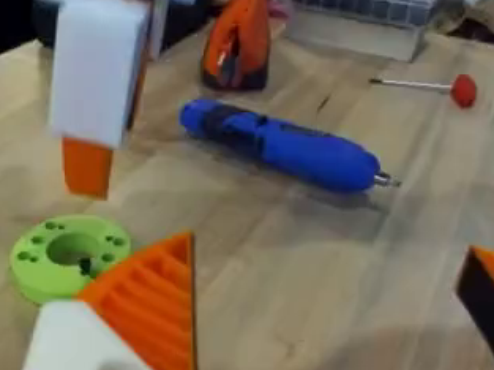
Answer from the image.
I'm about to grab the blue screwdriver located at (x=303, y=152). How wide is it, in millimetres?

around 43 millimetres

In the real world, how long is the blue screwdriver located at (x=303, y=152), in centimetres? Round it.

around 22 centimetres

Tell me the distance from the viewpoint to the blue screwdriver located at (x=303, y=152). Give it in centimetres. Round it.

around 52 centimetres

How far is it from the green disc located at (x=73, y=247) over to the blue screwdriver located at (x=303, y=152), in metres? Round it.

around 0.22 metres

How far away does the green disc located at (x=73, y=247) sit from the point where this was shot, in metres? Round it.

around 0.44 metres

